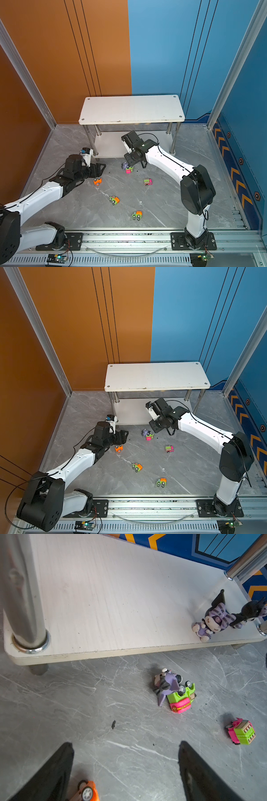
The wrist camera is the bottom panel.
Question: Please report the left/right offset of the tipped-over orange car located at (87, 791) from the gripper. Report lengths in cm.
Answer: 3.6 cm to the left

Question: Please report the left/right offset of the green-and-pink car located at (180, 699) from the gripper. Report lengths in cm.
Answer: 9.0 cm to the right

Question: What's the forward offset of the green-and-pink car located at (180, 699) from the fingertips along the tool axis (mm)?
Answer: 126 mm

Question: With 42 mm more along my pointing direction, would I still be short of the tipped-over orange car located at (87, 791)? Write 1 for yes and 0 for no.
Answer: 0

